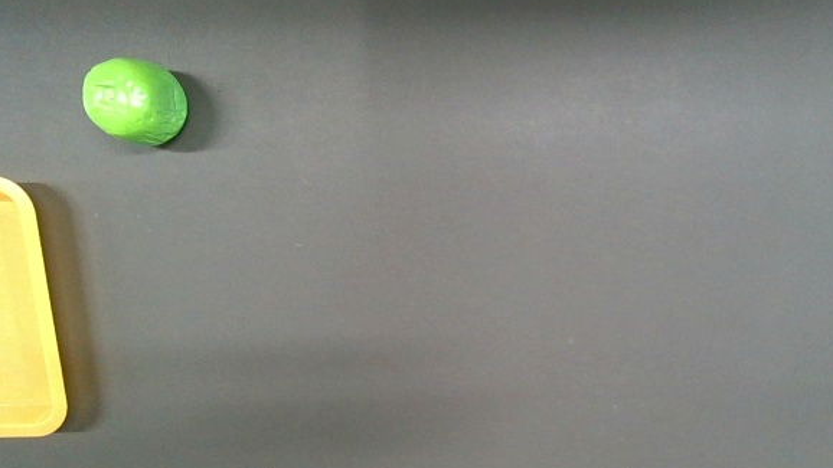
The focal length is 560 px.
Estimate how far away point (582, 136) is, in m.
0.532
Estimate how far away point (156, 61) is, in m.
0.525
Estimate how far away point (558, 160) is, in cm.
53.6
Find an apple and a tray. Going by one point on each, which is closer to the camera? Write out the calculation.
Apple: at (136, 100), depth ≈ 47.5 cm
Tray: at (26, 321), depth ≈ 57.3 cm
Depths: 47.5 < 57.3
Answer: apple
